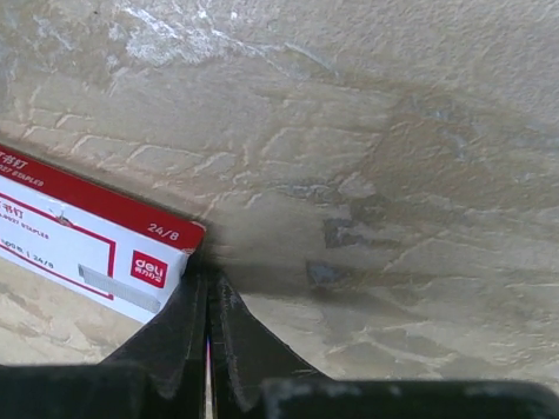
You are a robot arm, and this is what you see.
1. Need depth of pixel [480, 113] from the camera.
98 millimeters
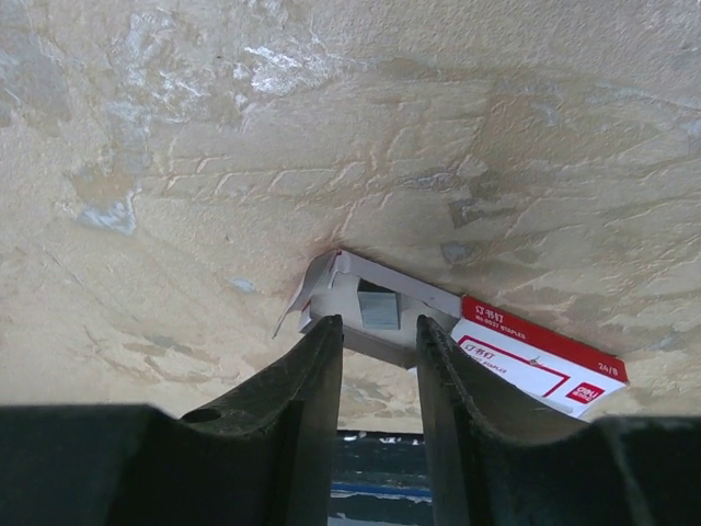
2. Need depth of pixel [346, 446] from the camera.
248 millimeters
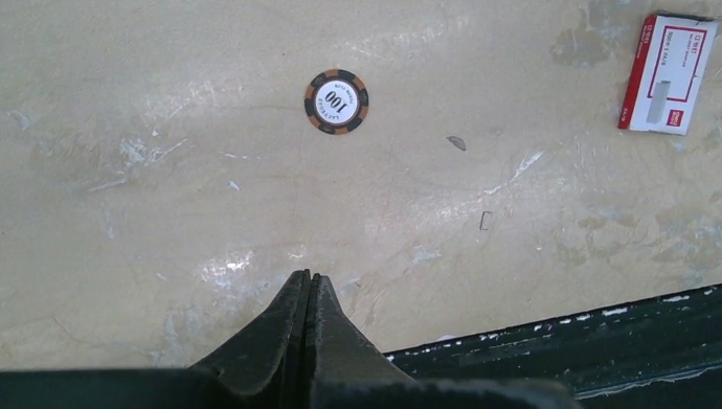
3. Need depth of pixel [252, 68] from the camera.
273 millimeters
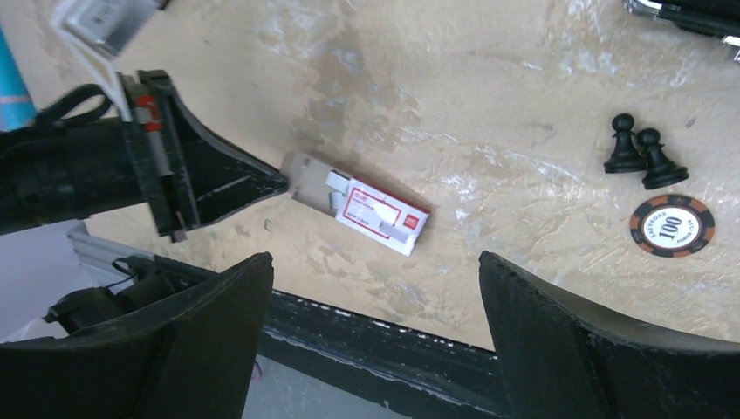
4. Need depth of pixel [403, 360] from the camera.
375 millimeters
